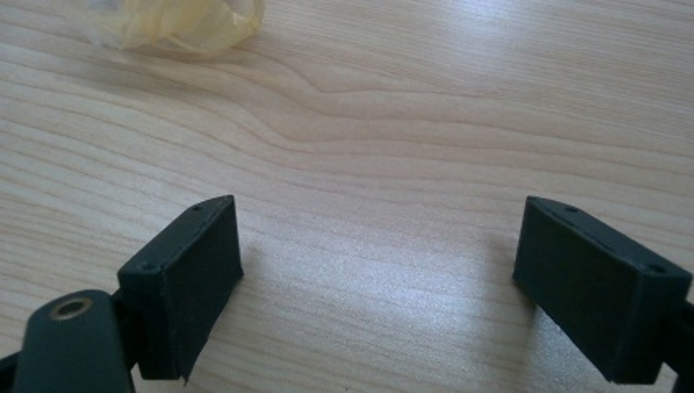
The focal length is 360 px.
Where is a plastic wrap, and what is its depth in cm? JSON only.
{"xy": [195, 27], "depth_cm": 14.1}
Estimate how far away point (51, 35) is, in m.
0.15
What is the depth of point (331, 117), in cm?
13.1
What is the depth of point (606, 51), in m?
0.15
